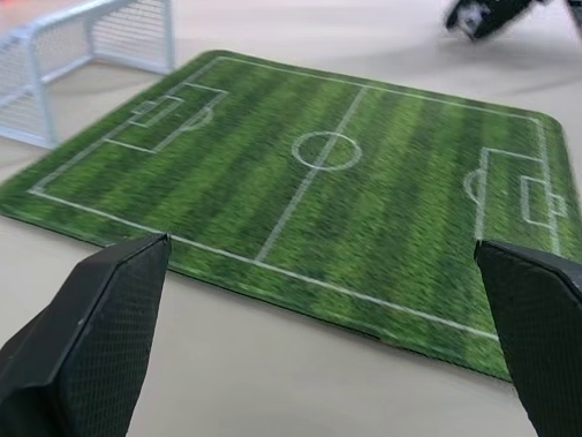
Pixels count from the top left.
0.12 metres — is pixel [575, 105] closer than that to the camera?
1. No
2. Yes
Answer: 1. No
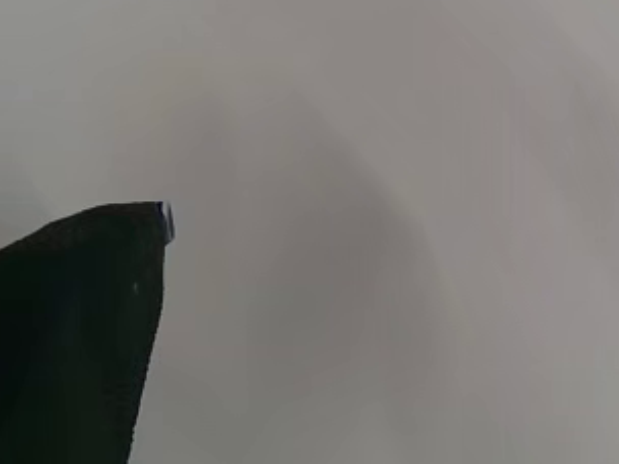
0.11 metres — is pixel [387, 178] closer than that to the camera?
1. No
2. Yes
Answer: 1. No
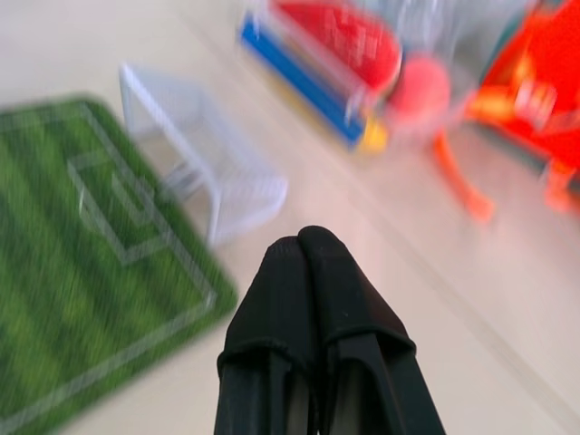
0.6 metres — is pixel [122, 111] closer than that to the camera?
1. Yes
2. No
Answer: 1. Yes
